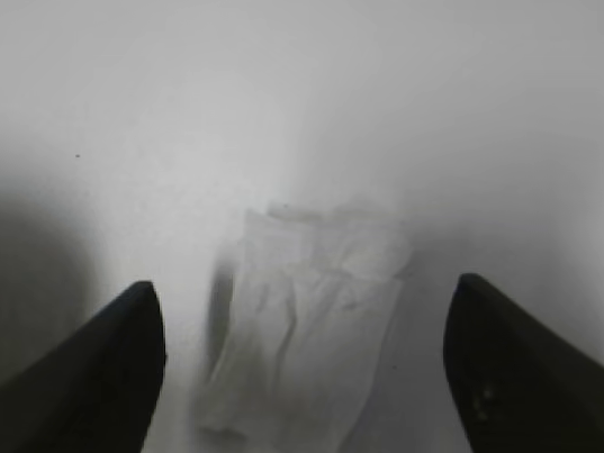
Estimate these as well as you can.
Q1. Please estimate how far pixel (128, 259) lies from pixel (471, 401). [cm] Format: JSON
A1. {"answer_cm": 9.2}

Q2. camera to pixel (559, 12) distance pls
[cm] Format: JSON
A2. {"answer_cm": 14.5}

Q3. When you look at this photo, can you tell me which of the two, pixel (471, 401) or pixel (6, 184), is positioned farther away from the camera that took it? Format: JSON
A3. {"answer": "pixel (6, 184)"}

